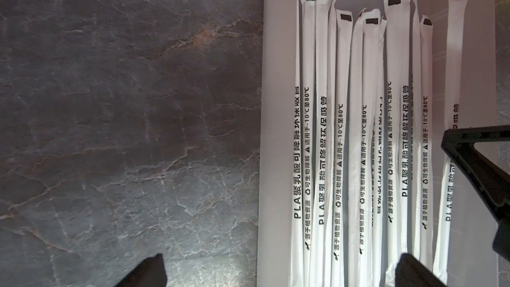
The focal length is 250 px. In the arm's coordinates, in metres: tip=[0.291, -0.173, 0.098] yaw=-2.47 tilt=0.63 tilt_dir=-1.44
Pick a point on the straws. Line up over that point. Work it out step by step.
Straws: pixel (360, 136)
Where the gripper would land: (234, 208)
Gap right in the picture ≈ 0.099 m
Gap up in the picture ≈ 0.048 m
Picture right, in the arm's axes = (cos(yaw), sin(yaw)) = (cos(-2.47), sin(-2.47)) = (-0.783, -0.622)
Picture up, in the arm's axes = (-sin(yaw), cos(yaw)) = (0.622, -0.783)
Move = gap right × picture right + gap up × picture up = 0.099 × (-0.783, -0.622) + 0.048 × (0.622, -0.783) = (-0.048, -0.099) m
Goal = tip + move = (0.291, -0.173) + (-0.048, -0.099) = (0.243, -0.272) m
Distance to move = √((-0.048)² + (-0.099)²) = 0.110 m
Lined up already (within 0.02 m)? 0.110 ≥ 0.02, so no
